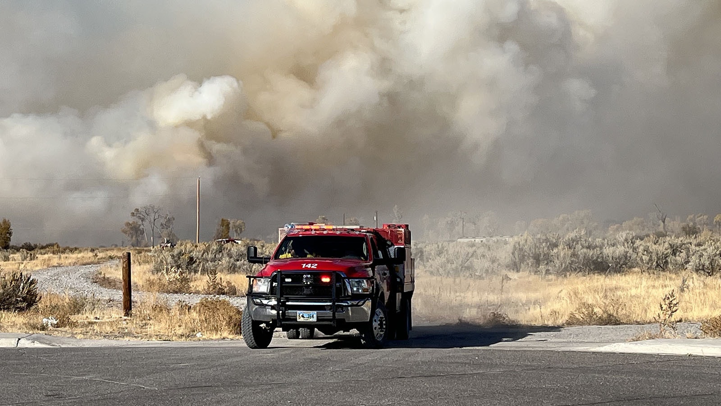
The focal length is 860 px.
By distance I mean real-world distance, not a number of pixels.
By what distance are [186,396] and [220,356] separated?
435 centimetres

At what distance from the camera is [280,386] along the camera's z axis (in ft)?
32.9

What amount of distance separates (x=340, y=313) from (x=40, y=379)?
516 centimetres

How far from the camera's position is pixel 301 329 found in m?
18.1

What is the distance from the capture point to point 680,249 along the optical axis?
40156mm

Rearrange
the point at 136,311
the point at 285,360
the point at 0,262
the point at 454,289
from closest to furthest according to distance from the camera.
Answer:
1. the point at 285,360
2. the point at 136,311
3. the point at 454,289
4. the point at 0,262

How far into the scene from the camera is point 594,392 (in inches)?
374

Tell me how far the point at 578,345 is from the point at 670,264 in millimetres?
23278

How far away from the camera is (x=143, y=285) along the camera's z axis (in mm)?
37031

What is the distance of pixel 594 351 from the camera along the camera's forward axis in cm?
1448

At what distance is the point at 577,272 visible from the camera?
37.2 metres

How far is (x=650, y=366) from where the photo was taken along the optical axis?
39.5 feet

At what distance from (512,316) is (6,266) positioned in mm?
44565

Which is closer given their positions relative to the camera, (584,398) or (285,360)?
(584,398)

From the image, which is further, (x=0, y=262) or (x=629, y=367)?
(x=0, y=262)

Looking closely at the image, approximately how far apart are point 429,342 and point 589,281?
17481 mm

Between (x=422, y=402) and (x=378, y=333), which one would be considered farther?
(x=378, y=333)

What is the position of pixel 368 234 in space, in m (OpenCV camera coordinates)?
(0.16, 0.60, 16.25)

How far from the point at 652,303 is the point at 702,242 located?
839 inches

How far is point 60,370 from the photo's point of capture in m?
11.8

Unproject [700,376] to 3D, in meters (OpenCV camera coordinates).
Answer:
(4.28, 2.19, 10.83)

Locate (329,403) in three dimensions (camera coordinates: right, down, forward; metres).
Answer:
(-0.32, 2.05, 8.80)

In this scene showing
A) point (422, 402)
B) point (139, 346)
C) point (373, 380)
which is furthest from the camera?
point (139, 346)
